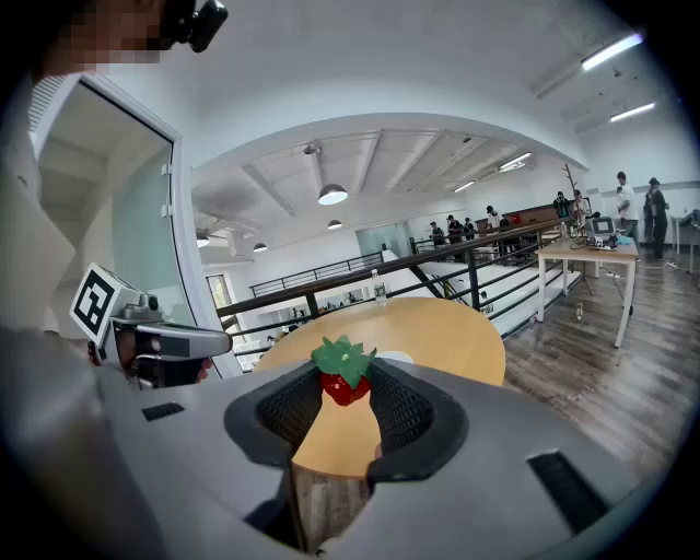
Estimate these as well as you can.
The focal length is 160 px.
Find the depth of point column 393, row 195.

20.2 feet

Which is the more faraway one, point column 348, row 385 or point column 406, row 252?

Point column 406, row 252

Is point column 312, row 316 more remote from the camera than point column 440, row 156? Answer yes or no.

No

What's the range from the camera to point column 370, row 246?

21.6 feet

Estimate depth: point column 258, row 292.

20.5 feet

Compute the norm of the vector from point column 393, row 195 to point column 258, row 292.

22.2 feet

